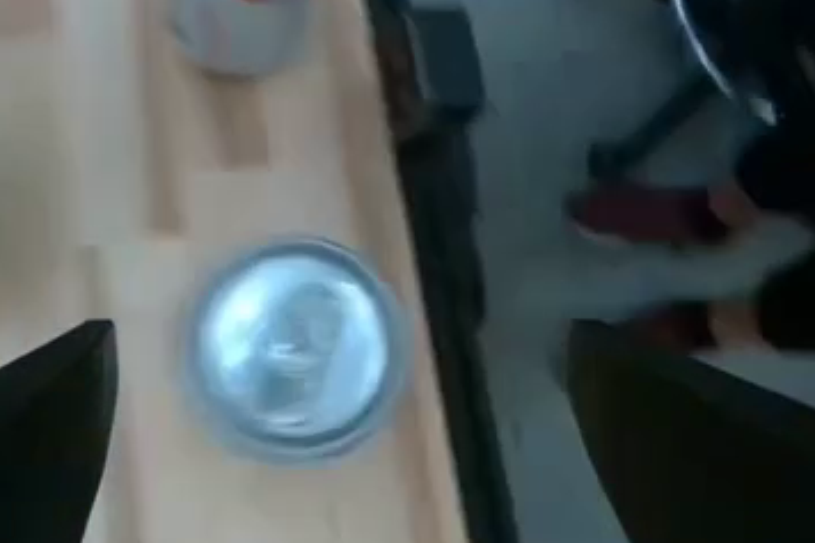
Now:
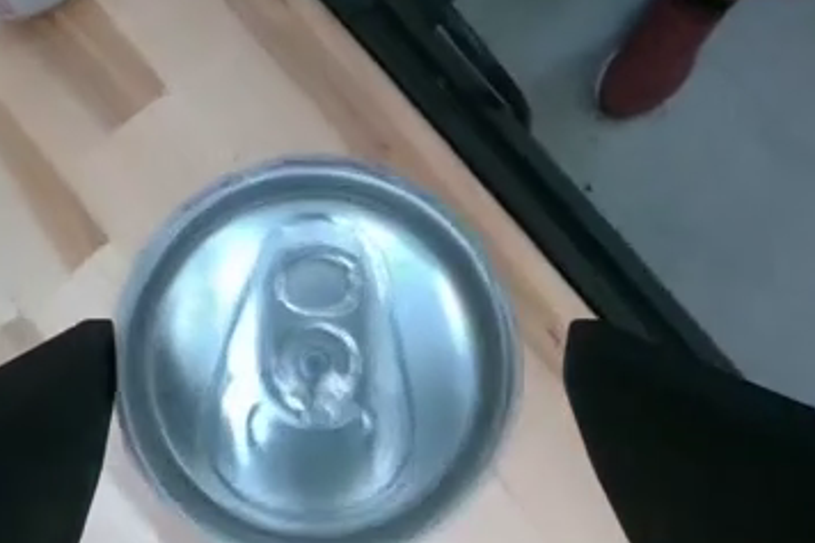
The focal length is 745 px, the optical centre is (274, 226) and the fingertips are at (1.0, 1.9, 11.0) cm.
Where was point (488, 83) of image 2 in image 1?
[471, 283]
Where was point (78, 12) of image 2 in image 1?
[246, 88]
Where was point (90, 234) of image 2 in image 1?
[171, 222]
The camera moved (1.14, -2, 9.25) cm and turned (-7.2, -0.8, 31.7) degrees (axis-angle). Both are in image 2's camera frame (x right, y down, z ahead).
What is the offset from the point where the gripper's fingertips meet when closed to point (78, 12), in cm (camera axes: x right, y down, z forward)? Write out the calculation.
In image 1: (246, 88)
Lens distortion: small
With the camera's turn undone = (246, 88) rotated by (7.2, 0.8, -31.7) degrees = (159, 27)
Shift in x = 159 - 78 = 81 px
Pixels from centre = 159 - 274 = -115 px
Depth = (focal length · move right - pixels from centre · move ahead) / shift = (745 · 1.14 - (-115) · 9.25) / 81 = (849.3 - (-1063.75)) / 81 = 1913.05 / 81 = 23.6 cm
Right of the camera = (x - centre x) · depth / focal length = (78 - 274) · 23.6 / 745 = -6.2 cm
Down from the camera = (y - centre y) · depth / focal length = (12 - 226) · 23.6 / 745 = -6.8 cm
Offset = (right, down, depth) - fingertips = (-6.2, -6.8, 23.6) - (1.0, 1.9, 11.0) = (-7.2, -8.7, 12.6) cm
Is that point where the fingertips would close? no
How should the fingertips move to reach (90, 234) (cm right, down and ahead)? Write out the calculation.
In image 1: (171, 222)
Lens distortion: small
With the camera's turn undone = (171, 222) rotated by (7.2, 0.8, -31.7) degrees = (169, 185)
Shift in x = 169 - 90 = 79 px
Pixels from centre = 169 - 274 = -105 px
Depth = (focal length · move right - pixels from centre · move ahead) / shift = (745 · 1.14 - (-105) · 9.25) / 79 = (849.3 - (-971.25)) / 79 = 1820.55 / 79 = 23.0 cm
Right of the camera = (x - centre x) · depth / focal length = (90 - 274) · 23.0 / 745 = -5.7 cm
Down from the camera = (y - centre y) · depth / focal length = (234 - 226) · 23.0 / 745 = 0.2 cm
Offset = (right, down, depth) - fingertips = (-5.7, 0.2, 23.0) - (1.0, 1.9, 11.0) = (-6.7, -1.7, 12.0) cm
Is that point where the fingertips would close? no
